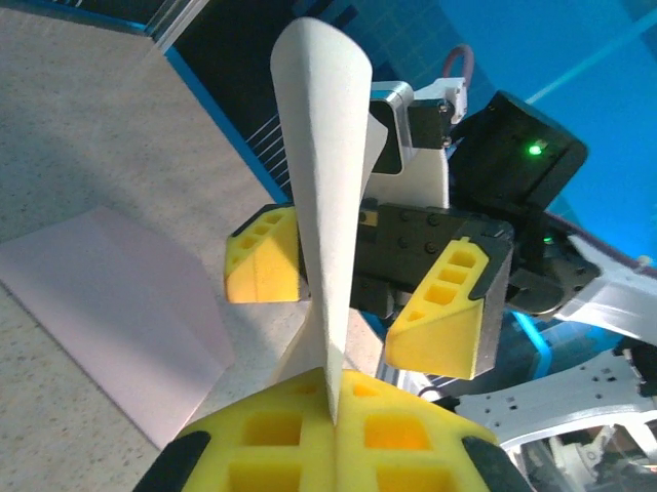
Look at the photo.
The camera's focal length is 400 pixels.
<question>How far does the spot at <117, 429> lie from the point of view of this shot?</question>
<answer>About 32.1 cm.</answer>
<question>Based on this photo, what's the distance between the spot at <499, 121> and the spot at <117, 429>?</question>
<answer>~36.5 cm</answer>
<question>Length of the straight line joining the spot at <316, 182> and the spot at <454, 321>?</question>
<answer>Somewhere around 9.5 cm.</answer>
<question>camera to the spot at <316, 182> longer than camera to the spot at <175, 344>?</question>
<answer>No.</answer>
<question>Give me the depth of the spot at <454, 321>.</question>
<answer>That's 14.3 cm.</answer>
